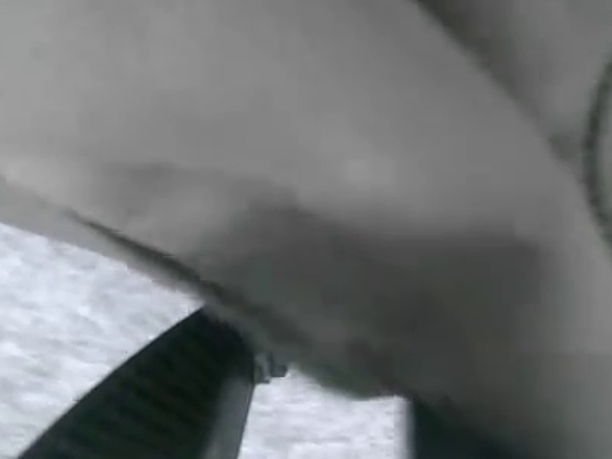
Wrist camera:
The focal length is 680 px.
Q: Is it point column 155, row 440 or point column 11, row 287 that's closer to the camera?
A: point column 155, row 440
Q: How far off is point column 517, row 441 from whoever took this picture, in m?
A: 0.094 meters
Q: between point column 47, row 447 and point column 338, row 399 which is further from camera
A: point column 338, row 399
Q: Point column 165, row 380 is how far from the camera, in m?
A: 0.103 meters
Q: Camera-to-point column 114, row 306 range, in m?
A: 0.137 meters
